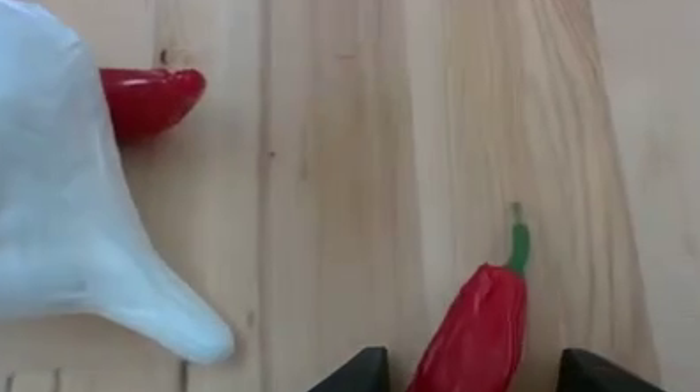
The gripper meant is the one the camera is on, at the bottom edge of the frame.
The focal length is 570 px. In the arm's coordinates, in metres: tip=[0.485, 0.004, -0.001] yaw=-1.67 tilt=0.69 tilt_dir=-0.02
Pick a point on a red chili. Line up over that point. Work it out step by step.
Red chili: at (462, 378)
Where the gripper would land: (475, 377)
Offset right in the picture ~ -0.003 m
Offset up in the picture ~ -0.002 m
Picture right, in the arm's axes = (cos(yaw), sin(yaw)) = (cos(-1.67), sin(-1.67)) = (-0.099, -0.995)
Picture up, in the arm's axes = (-sin(yaw), cos(yaw)) = (0.995, -0.099)
Move = offset right * picture right + offset up * picture up = -0.003 * (-0.099, -0.995) + (-0.002) * (0.995, -0.099) = (-0.002, 0.003) m
Goal = tip + move = (0.485, 0.004) + (-0.002, 0.003) = (0.483, 0.007) m
Distance to move = sqrt((-0.002)**2 + 0.003**2) = 0.004 m
Lined up to begin with (within 0.02 m)? 0.004 < 0.02, so yes
